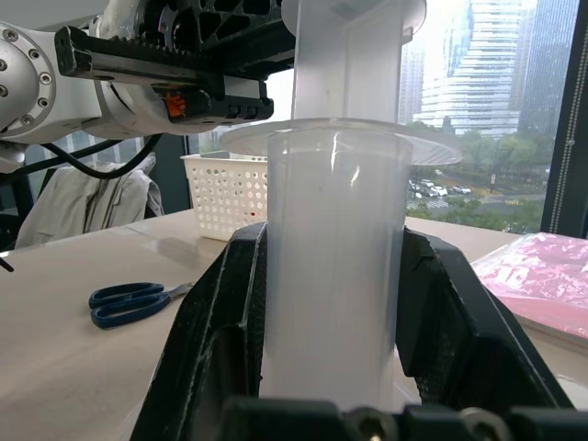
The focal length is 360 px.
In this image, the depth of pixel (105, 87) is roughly 19 cm.
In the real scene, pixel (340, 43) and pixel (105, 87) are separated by 15 cm, point to point.
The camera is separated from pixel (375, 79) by 8 cm.
